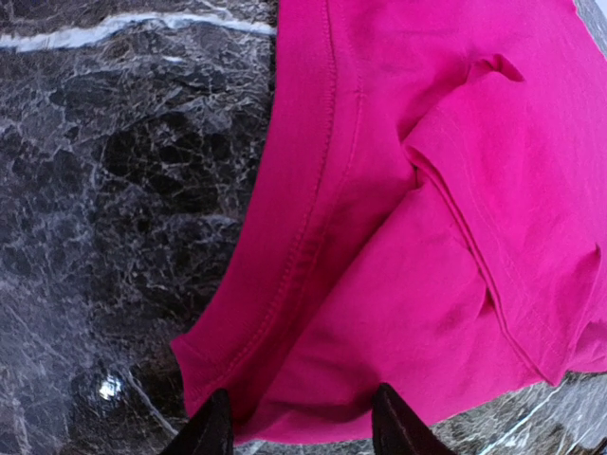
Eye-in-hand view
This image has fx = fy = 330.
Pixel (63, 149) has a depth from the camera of 8cm.
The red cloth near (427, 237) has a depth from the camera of 10cm.
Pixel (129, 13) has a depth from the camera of 8cm.
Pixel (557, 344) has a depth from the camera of 15cm.
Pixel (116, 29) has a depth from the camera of 8cm.
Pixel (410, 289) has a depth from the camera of 10cm.
